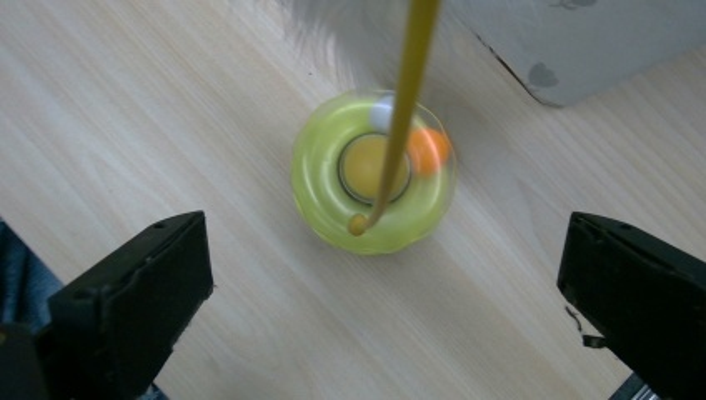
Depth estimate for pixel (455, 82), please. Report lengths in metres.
Roughly 0.244 metres.
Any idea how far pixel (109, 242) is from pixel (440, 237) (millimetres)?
Roughly 210 millimetres.
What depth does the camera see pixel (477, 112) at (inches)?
Roughly 9.6 inches.
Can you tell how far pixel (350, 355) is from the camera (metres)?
Roughly 0.229 metres.
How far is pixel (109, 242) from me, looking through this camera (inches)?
Roughly 8.9 inches.
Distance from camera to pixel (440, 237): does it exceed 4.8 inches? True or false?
True.
